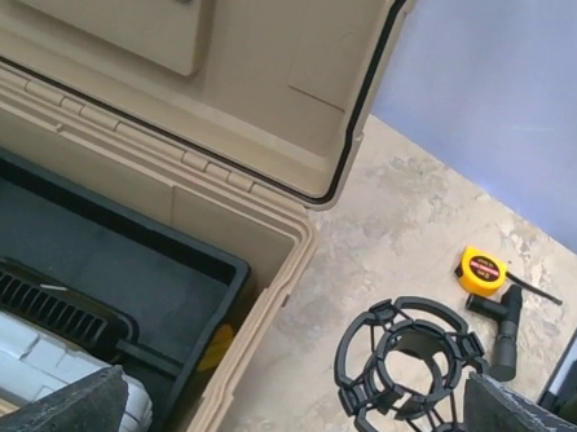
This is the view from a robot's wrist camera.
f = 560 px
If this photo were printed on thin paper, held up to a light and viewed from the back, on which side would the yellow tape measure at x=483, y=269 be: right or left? left
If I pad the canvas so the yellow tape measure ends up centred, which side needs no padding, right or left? left
